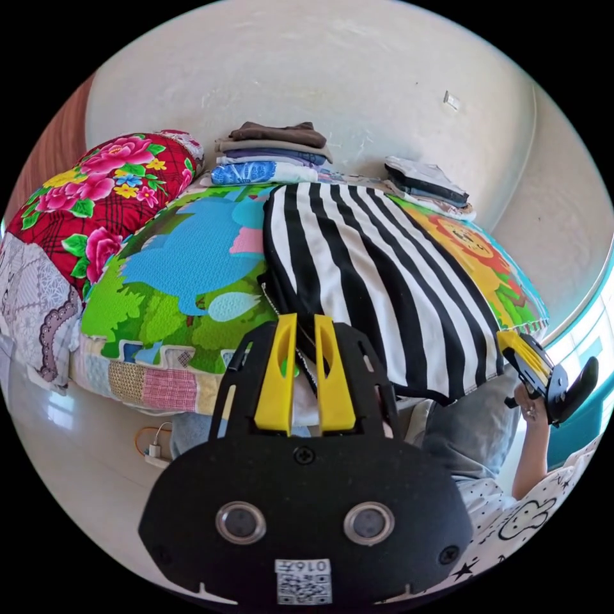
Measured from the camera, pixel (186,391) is 18.3 cm away.
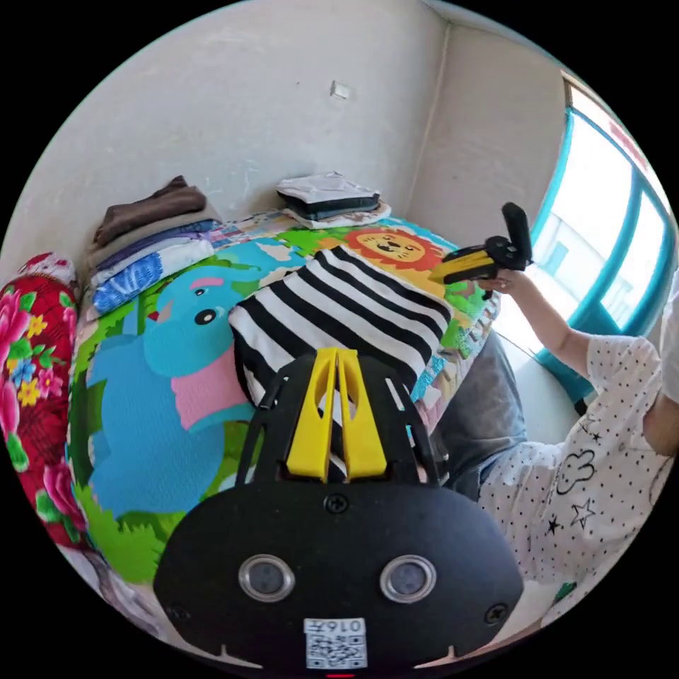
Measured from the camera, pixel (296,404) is 8.3 cm away.
